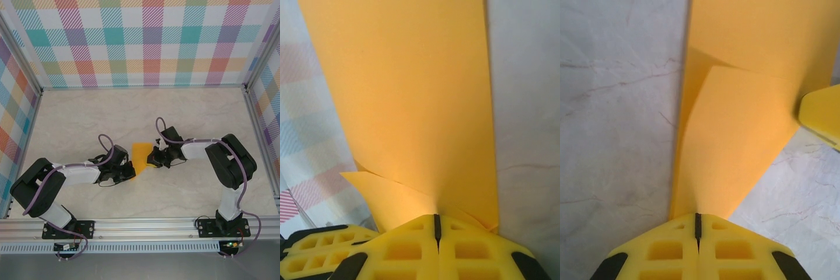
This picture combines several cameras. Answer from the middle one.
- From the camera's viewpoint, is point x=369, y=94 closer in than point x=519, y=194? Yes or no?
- no
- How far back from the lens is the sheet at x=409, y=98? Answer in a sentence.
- Seen from the camera, the sheet at x=409, y=98 lies at a depth of 77 millimetres.
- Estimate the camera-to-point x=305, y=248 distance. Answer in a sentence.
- Point x=305, y=248 has a depth from the camera of 158 millimetres.
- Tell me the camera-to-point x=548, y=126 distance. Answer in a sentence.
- Along the camera's viewing axis, point x=548, y=126 is 46 millimetres out.
